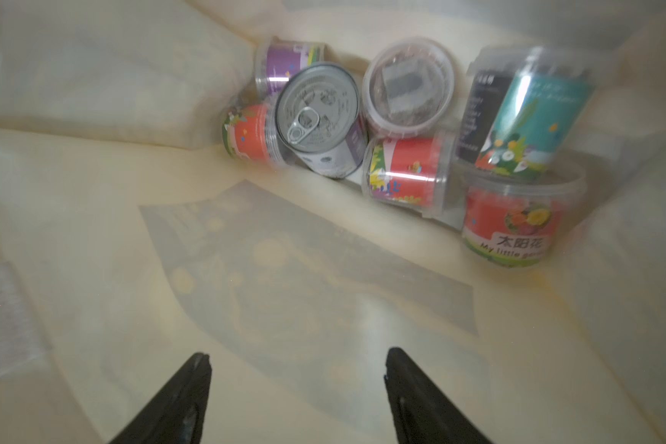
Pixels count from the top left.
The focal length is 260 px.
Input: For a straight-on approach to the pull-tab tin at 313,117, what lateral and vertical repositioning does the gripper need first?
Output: Right 0.010 metres, then up 0.065 metres
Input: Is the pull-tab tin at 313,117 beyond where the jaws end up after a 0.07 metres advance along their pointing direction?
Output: Yep
